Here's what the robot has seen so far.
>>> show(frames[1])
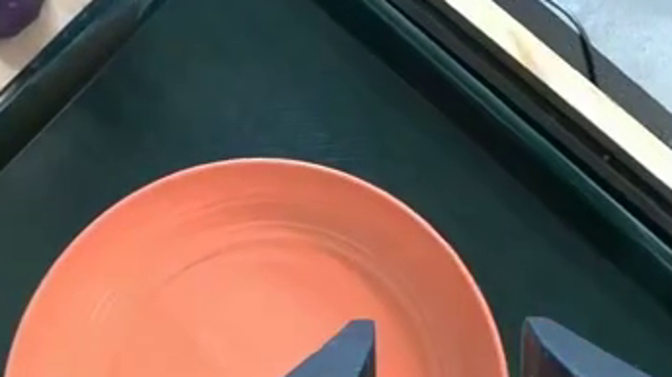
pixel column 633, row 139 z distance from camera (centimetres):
33
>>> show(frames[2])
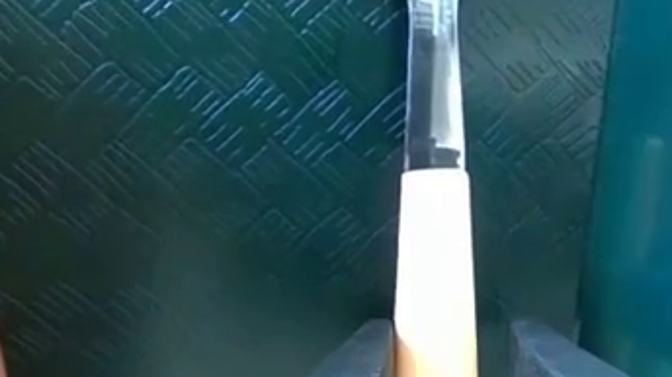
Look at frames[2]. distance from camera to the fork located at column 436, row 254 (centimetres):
10
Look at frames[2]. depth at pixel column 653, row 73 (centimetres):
10
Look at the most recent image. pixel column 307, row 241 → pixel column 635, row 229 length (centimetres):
6
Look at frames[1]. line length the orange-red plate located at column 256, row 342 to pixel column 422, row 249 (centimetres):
10
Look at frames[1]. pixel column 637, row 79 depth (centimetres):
117
